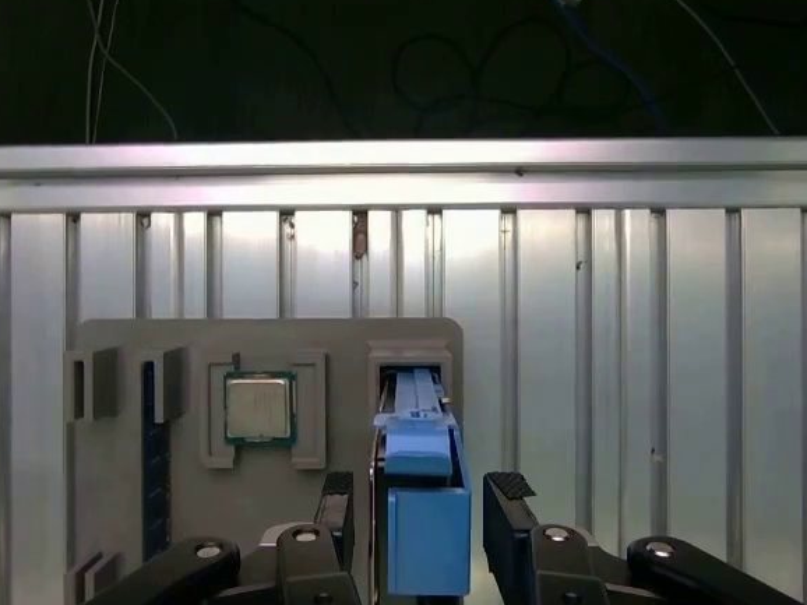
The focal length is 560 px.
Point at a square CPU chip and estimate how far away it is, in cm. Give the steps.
Location: (261, 415)
Edge pixels: (260, 372), (260, 443)
Size in the image = 443 - 372 = 71 px
True size ≈ 3.6 cm
Depth = focal length * true size / size in the image = 560 * 3.6 / 71 = 28.4 cm
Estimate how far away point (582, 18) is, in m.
1.125
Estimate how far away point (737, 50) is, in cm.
112.0
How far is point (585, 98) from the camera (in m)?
1.127
